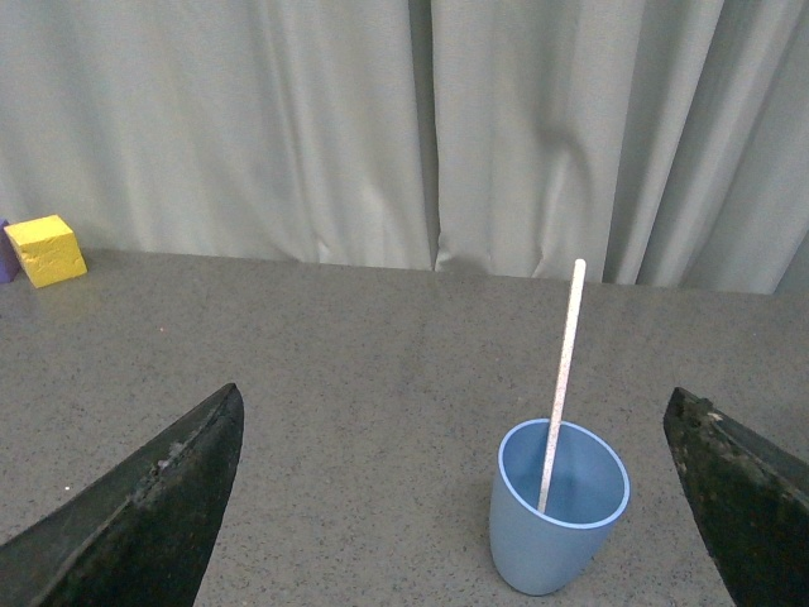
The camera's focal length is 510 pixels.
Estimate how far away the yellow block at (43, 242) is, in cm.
64.7
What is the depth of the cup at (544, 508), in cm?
30.0
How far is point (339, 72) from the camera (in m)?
0.566
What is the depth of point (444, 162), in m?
0.604
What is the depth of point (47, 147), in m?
0.618
